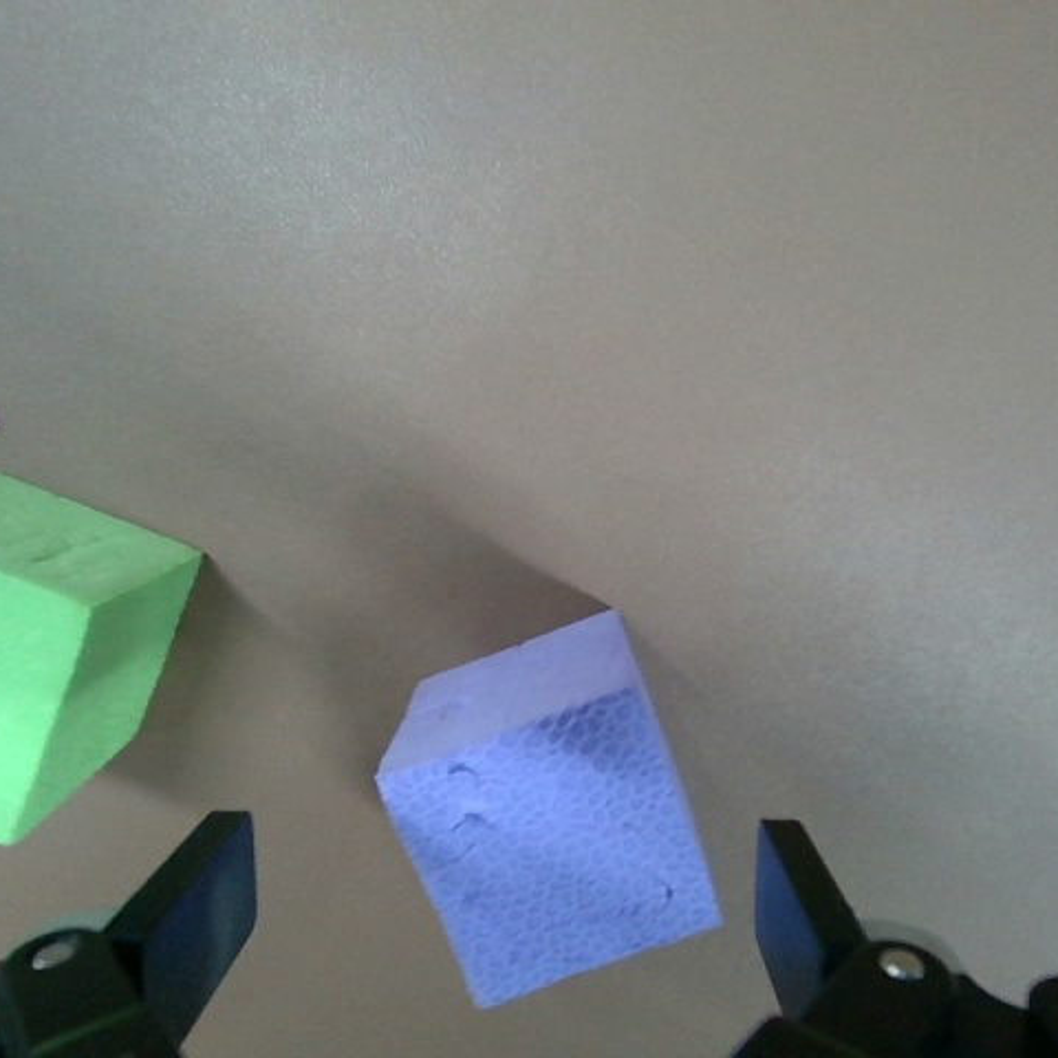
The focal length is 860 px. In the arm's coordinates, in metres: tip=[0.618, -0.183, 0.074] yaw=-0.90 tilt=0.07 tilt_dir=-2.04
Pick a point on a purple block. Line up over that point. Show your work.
Purple block: pixel (525, 776)
Spot straight below the gripper: (508, 829)
Error right in the image: about 0.004 m
Error up in the image: about 0.011 m
Image right, in the arm's axes = (cos(yaw), sin(yaw)) = (cos(-0.90), sin(-0.90)) = (0.622, -0.783)
Image up, in the arm's axes = (-sin(yaw), cos(yaw)) = (0.783, 0.622)
Move = error right * image right + error up * image up = 0.004 * (0.622, -0.783) + 0.011 * (0.783, 0.622) = (0.011, 0.004) m
New position = tip + move = (0.618, -0.183) + (0.011, 0.004) = (0.629, -0.179) m
Distance to move = sqrt(0.011^2 + 0.004^2) = 0.012 m
Already lined up (within 0.02 m)? 0.012 < 0.02, so yes
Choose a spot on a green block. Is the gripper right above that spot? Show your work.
Green block: pixel (12, 611)
Spot straight below the gripper: (508, 829)
Error right in the image: about -0.099 m
Error up in the image: about 0.048 m
Image right, in the arm's axes = (cos(yaw), sin(yaw)) = (cos(-0.90), sin(-0.90)) = (0.622, -0.783)
Image up, in the arm's axes = (-sin(yaw), cos(yaw)) = (0.783, 0.622)
Move = error right * image right + error up * image up = -0.099 * (0.622, -0.783) + 0.048 * (0.783, 0.622) = (-0.024, 0.107) m
New position = tip + move = (0.618, -0.183) + (-0.024, 0.107) = (0.594, -0.076) m
Distance to move = sqrt((-0.024)^2 + 0.107^2) = 0.110 m
Lined up (within 0.02 m)? 0.110 >= 0.02, so no
